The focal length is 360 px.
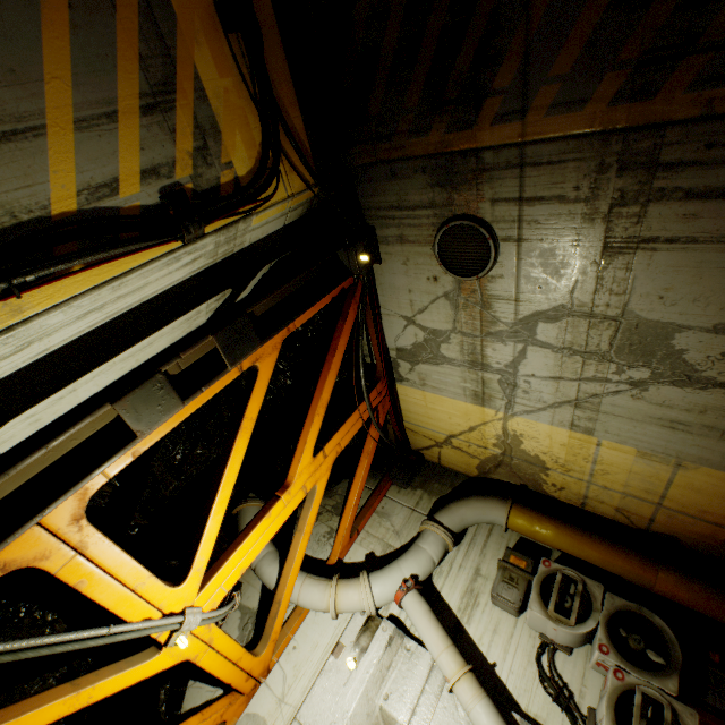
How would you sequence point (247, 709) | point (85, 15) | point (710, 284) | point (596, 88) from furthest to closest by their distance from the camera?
1. point (247, 709)
2. point (710, 284)
3. point (596, 88)
4. point (85, 15)

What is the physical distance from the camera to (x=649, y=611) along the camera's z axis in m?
4.72

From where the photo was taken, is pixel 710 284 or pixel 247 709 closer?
pixel 710 284

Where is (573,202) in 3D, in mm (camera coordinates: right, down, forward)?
(2110, -1601, 3621)

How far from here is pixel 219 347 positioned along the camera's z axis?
3684 millimetres

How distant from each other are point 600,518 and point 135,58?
322 inches

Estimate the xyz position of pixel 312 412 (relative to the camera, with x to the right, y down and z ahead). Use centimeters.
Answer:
(-74, 74, 529)

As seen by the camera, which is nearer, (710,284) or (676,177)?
(676,177)

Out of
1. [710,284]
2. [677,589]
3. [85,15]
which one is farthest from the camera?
[677,589]

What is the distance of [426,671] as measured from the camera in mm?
4973

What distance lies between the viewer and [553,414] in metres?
5.32

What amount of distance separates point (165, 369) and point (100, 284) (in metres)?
0.97

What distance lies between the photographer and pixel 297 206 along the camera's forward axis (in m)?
4.36

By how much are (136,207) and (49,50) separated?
973 millimetres

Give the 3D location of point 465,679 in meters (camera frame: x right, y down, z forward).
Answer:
(1.30, 4.01, 4.59)

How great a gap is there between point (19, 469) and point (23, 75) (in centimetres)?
260

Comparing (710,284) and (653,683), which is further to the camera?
(653,683)

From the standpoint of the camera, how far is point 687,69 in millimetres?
2721

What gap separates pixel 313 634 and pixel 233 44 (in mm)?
7714

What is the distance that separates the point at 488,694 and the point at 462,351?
443 centimetres

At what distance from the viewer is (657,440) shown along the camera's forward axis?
4.64 m

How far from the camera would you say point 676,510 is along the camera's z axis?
512 centimetres

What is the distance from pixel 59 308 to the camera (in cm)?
260
